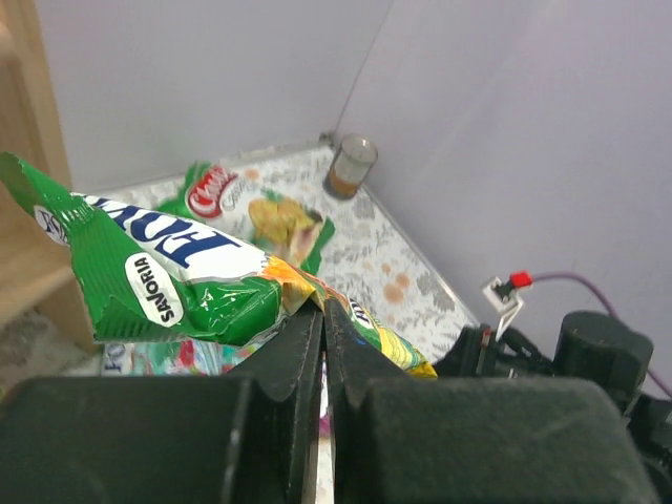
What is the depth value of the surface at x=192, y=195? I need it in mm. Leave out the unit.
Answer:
604
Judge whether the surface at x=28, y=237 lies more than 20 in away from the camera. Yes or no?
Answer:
no
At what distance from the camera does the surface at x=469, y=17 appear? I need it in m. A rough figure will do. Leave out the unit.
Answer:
0.64
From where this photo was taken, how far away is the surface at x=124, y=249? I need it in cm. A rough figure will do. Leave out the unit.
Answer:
12
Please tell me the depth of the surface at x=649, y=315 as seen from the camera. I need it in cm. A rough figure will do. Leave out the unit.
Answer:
59
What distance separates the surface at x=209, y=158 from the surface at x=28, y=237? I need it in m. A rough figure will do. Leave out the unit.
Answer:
0.45
